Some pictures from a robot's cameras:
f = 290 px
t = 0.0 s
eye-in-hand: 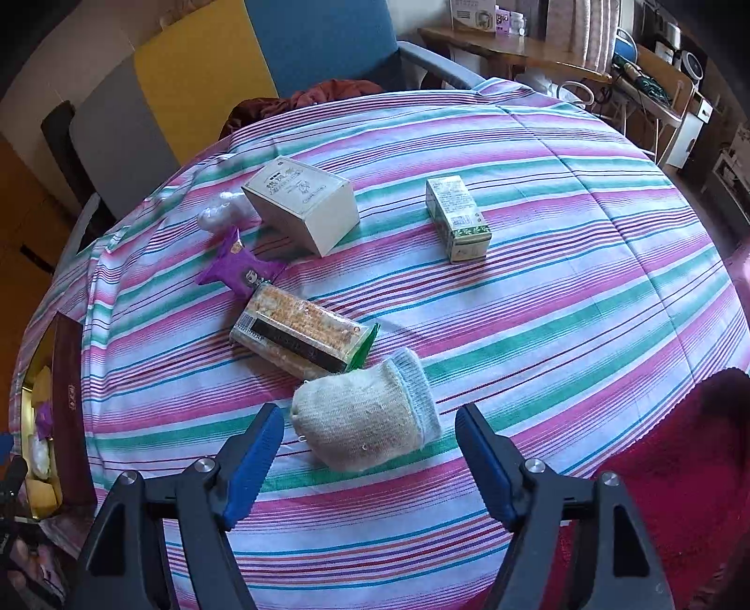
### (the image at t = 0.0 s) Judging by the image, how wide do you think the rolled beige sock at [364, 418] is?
72mm.

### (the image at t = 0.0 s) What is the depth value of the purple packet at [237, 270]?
207mm.

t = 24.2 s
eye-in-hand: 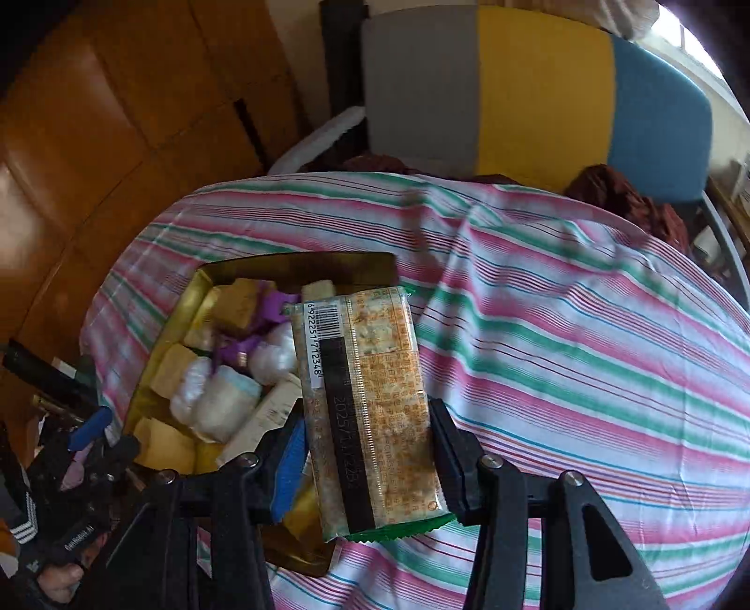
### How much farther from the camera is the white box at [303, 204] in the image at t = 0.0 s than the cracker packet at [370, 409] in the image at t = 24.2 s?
95mm.

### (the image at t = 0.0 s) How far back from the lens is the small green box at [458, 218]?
197mm.

